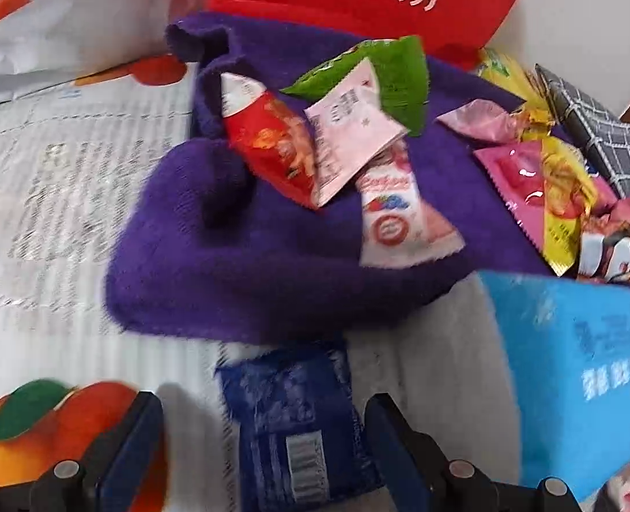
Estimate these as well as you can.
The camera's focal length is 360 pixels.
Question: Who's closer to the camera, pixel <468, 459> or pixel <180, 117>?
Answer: pixel <468, 459>

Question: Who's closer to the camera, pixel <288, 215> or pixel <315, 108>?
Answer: pixel <288, 215>

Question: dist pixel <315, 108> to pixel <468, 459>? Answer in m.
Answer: 0.191 metres

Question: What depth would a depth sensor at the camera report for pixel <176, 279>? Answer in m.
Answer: 0.101 metres

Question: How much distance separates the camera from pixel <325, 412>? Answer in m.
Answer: 0.106 metres

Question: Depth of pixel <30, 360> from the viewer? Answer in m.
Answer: 0.098 metres

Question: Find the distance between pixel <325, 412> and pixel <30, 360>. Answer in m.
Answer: 0.112 metres

